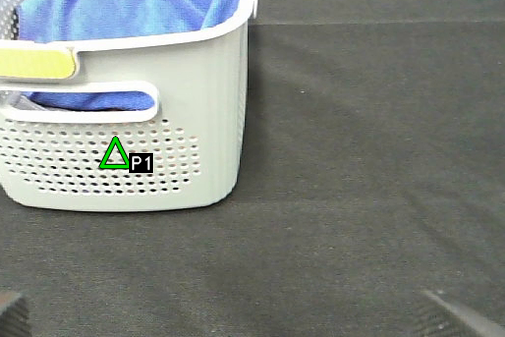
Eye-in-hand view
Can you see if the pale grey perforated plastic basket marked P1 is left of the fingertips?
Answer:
yep
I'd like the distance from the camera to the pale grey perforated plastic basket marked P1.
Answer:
16.4 inches
